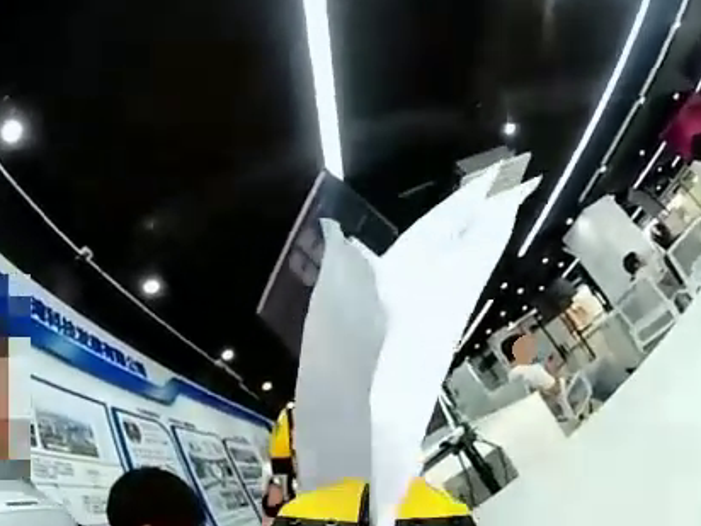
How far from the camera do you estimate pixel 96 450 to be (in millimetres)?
1316

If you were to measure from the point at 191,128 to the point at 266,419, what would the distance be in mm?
4771

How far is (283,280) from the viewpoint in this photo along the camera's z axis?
110.0cm

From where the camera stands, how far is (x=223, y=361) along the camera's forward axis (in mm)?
4043

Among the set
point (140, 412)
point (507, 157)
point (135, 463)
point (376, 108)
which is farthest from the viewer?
point (507, 157)

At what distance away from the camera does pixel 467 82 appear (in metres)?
2.56

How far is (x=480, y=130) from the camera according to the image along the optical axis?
3018 millimetres

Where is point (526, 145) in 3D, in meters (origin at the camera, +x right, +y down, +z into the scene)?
(1.862, -1.342, 3.420)

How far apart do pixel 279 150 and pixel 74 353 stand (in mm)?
1876

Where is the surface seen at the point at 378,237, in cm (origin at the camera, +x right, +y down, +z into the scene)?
(6.6, -6.1, 85.1)

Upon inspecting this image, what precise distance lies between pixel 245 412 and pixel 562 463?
4.89 metres

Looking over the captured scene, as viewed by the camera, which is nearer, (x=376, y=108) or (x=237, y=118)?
(x=237, y=118)

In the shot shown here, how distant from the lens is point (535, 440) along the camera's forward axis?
65.85 inches

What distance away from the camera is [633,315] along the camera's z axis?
90.61 inches

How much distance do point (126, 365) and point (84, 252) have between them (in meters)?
0.89

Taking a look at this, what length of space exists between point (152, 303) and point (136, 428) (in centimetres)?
123.1

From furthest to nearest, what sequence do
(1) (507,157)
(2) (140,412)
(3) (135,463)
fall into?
1. (1) (507,157)
2. (2) (140,412)
3. (3) (135,463)

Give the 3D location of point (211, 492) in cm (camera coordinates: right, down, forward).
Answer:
(-113.7, 175.0, 224.1)

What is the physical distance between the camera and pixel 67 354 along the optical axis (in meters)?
1.53

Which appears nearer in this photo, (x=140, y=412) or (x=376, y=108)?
(x=140, y=412)

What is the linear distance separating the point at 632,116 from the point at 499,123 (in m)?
2.80

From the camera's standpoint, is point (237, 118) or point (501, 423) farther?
point (237, 118)

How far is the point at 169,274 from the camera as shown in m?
2.70
